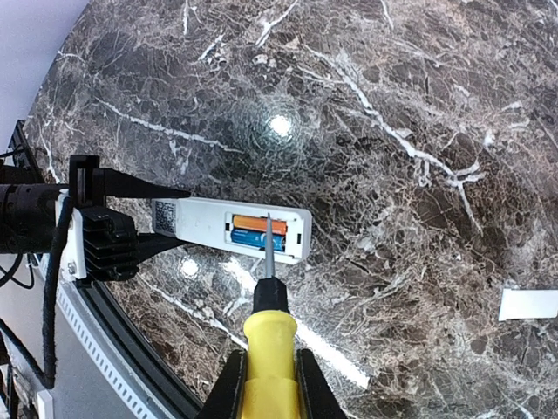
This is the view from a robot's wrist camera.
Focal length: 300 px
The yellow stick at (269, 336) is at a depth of 3.4 inches.
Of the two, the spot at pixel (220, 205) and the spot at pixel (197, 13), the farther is the spot at pixel (197, 13).
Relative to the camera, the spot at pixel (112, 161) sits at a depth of 13.6 inches.
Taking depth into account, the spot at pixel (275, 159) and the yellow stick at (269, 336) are 7.7 inches apart.
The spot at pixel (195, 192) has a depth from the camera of 11.5 inches.
